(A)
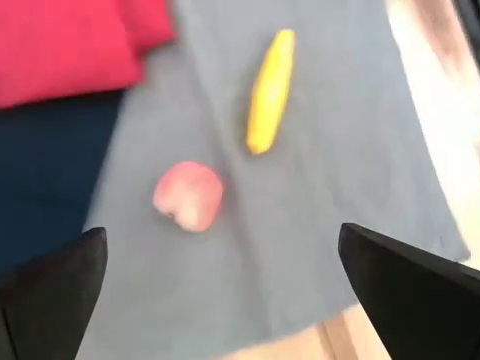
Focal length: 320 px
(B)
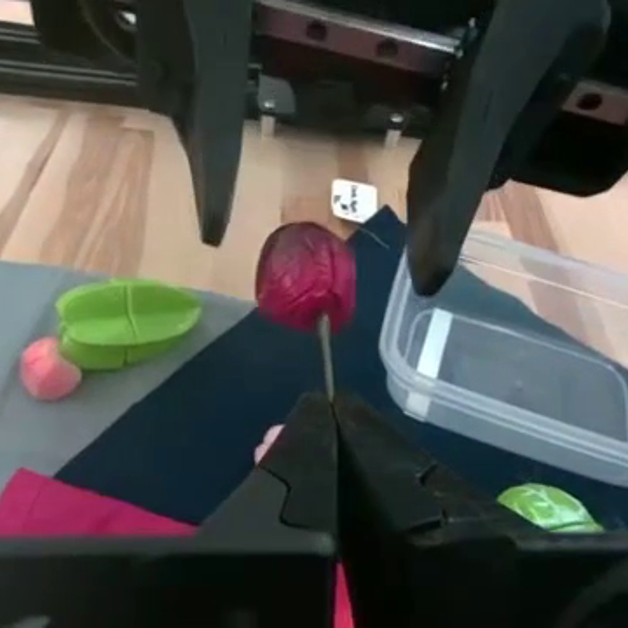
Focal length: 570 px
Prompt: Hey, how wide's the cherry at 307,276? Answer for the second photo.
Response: 0.020m

